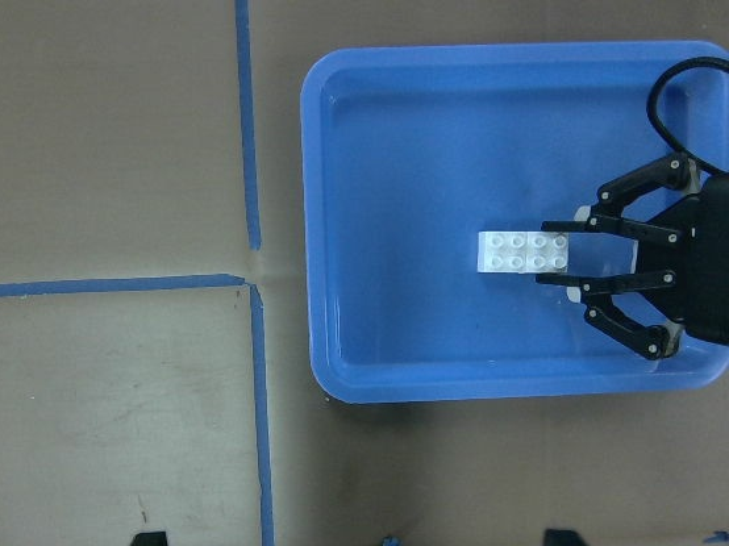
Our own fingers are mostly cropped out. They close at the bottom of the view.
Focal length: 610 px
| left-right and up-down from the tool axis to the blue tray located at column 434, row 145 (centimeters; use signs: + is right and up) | (8, 16) |
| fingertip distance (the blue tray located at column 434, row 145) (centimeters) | 39 |
